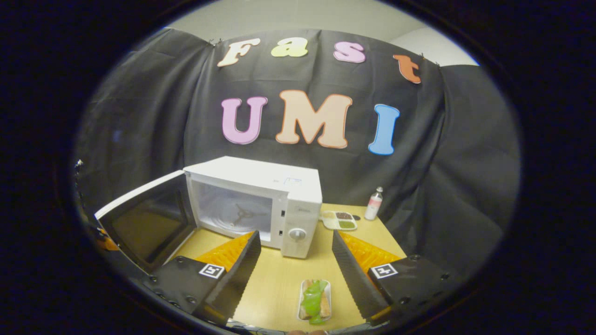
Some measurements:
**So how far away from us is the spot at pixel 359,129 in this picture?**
0.719 metres

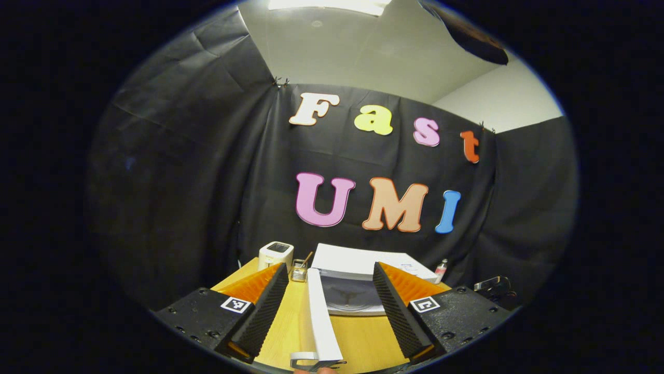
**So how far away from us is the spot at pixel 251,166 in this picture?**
0.856 metres

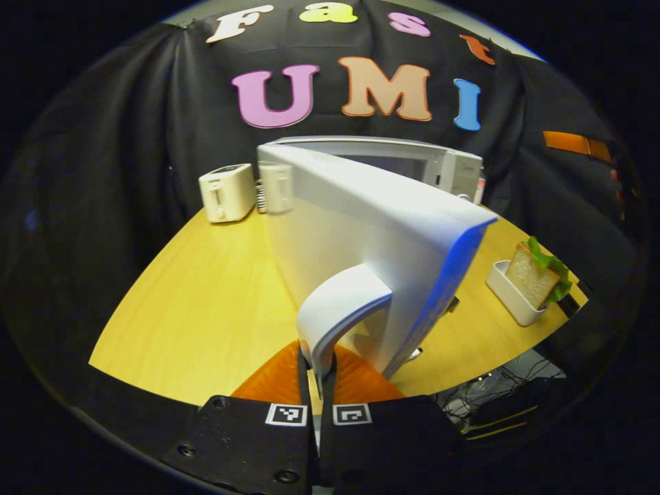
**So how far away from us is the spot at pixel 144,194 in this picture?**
0.534 metres

